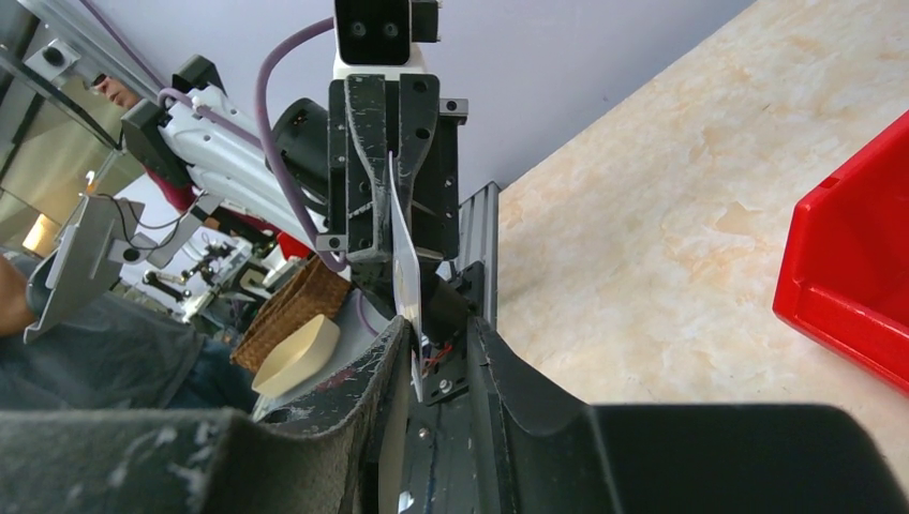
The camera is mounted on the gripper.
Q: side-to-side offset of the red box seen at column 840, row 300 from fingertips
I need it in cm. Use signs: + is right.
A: 18.9
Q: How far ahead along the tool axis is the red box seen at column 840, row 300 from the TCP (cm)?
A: 4.6
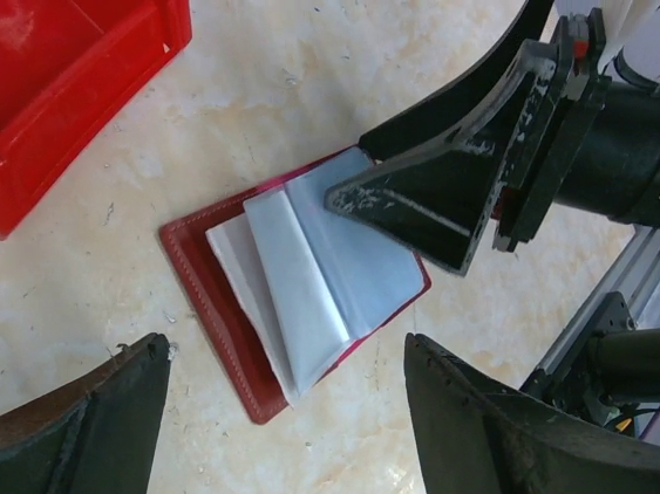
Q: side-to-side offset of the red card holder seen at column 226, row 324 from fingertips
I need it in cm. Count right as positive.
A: -2.7
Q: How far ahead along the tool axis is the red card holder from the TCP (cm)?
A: 5.5
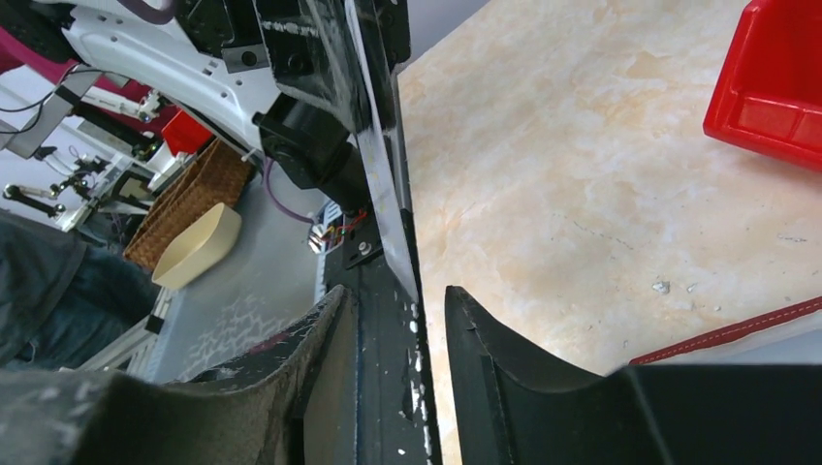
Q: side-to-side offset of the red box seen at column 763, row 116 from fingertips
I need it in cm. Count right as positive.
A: 18.8
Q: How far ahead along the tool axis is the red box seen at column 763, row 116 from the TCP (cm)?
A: 10.5
